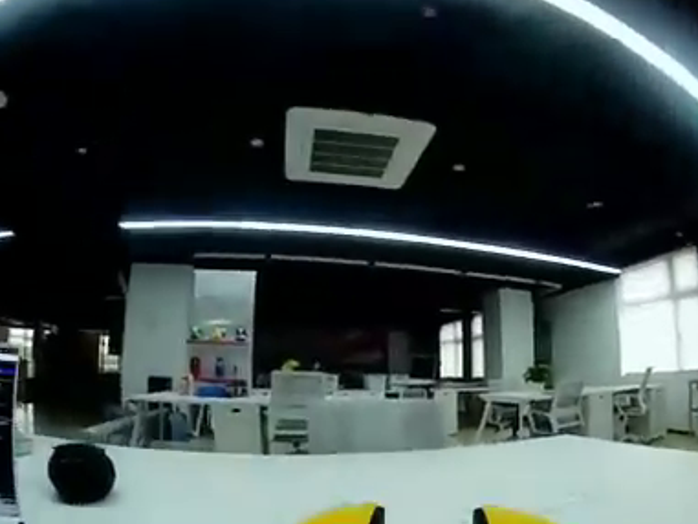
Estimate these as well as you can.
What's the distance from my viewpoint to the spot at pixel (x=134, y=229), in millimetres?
4285 millimetres
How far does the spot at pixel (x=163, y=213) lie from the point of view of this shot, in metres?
3.749 metres
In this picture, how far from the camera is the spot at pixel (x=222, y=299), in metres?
4.066 metres
